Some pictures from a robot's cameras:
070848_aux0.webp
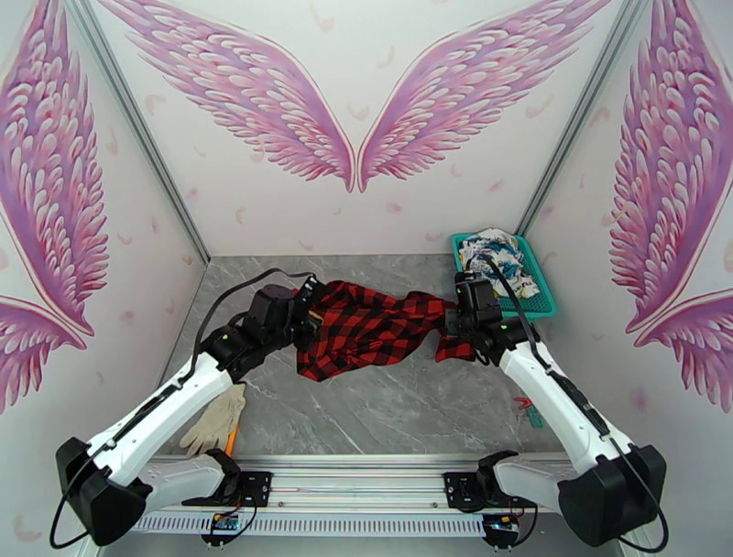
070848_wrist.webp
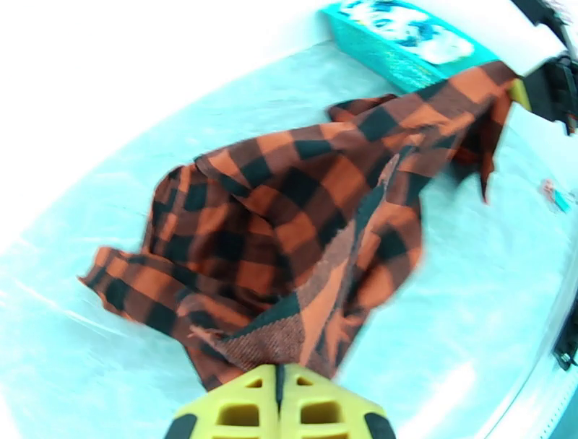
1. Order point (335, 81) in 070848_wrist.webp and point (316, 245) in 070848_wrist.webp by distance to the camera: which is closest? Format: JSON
{"estimate": "point (316, 245) in 070848_wrist.webp"}
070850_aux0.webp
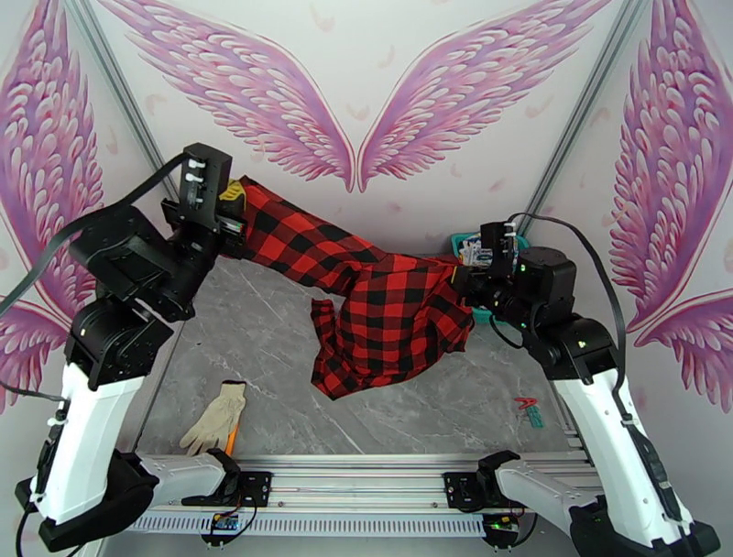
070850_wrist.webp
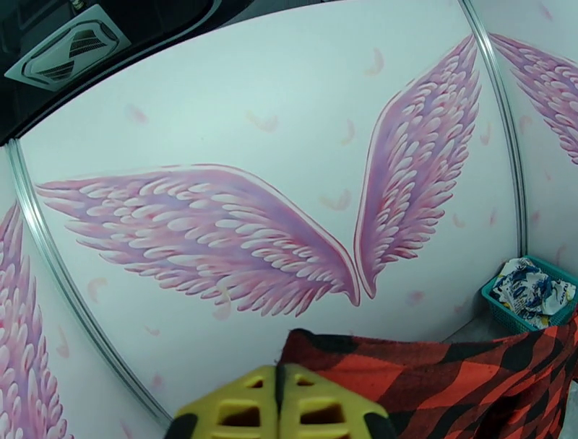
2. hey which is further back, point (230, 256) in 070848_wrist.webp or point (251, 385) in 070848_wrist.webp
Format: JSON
{"estimate": "point (230, 256) in 070848_wrist.webp"}
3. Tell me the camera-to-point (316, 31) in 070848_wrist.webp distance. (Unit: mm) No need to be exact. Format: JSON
{"estimate_mm": 573}
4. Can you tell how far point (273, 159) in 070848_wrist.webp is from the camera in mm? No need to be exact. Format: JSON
{"estimate_mm": 305}
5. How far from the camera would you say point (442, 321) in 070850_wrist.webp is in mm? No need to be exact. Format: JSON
{"estimate_mm": 742}
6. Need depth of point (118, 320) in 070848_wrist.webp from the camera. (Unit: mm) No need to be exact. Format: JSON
{"estimate_mm": 339}
